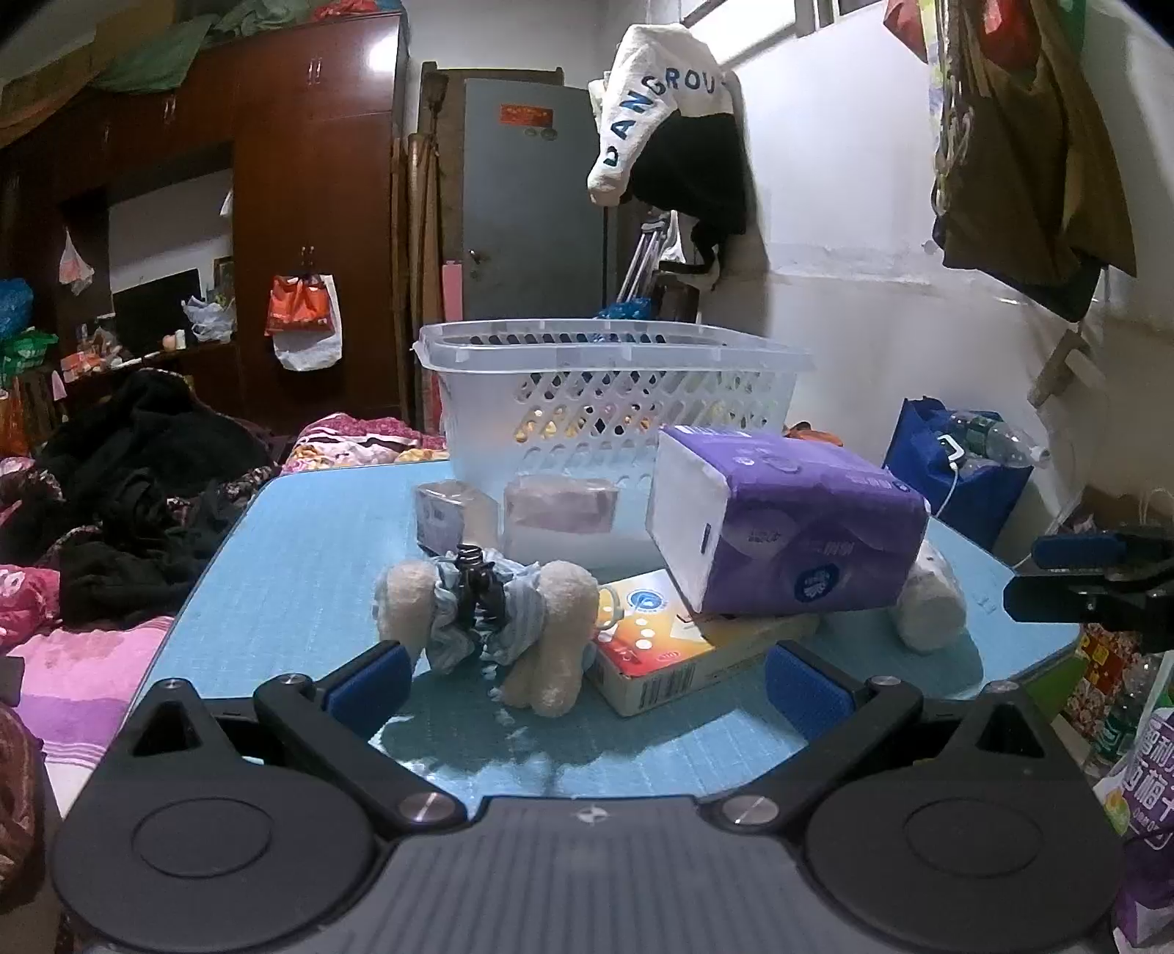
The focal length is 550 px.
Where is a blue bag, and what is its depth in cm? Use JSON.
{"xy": [984, 498], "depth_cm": 65.1}
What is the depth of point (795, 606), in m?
0.244
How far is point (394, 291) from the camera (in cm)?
220.8
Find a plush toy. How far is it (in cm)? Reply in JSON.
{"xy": [450, 607], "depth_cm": 20.6}
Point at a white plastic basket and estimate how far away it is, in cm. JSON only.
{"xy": [540, 395], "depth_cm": 32.3}
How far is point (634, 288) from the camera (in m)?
1.932
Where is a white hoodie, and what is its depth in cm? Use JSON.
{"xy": [666, 71], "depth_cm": 110.6}
